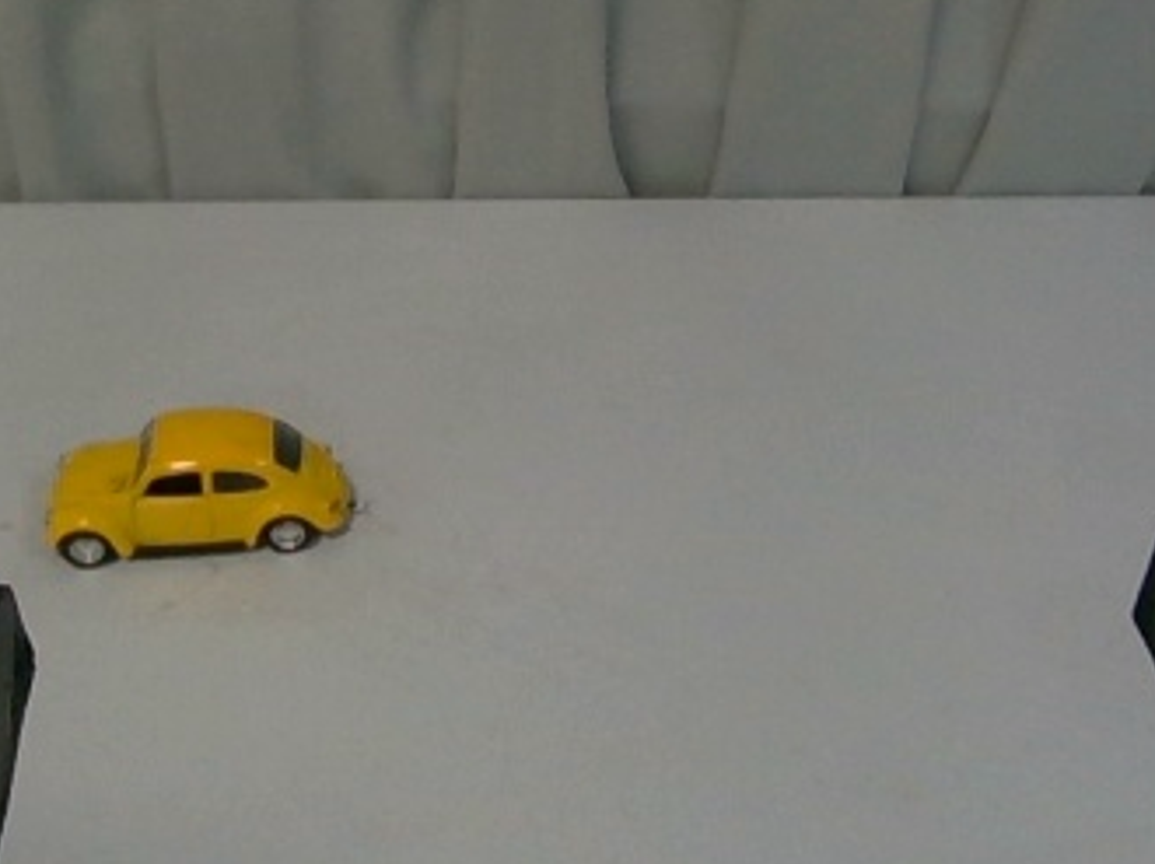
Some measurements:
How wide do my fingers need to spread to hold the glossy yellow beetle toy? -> 48 mm
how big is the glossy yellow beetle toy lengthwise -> 97 mm
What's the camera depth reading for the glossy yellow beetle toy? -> 461 mm
